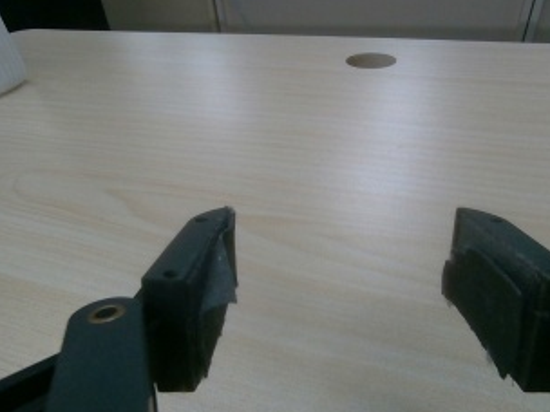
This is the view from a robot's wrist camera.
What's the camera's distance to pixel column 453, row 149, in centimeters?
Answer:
30.2 centimeters
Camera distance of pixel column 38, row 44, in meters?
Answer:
0.688 meters
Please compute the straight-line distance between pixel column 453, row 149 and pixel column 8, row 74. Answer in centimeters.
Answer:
50.0 centimeters
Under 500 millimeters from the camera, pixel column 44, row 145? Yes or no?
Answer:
Yes
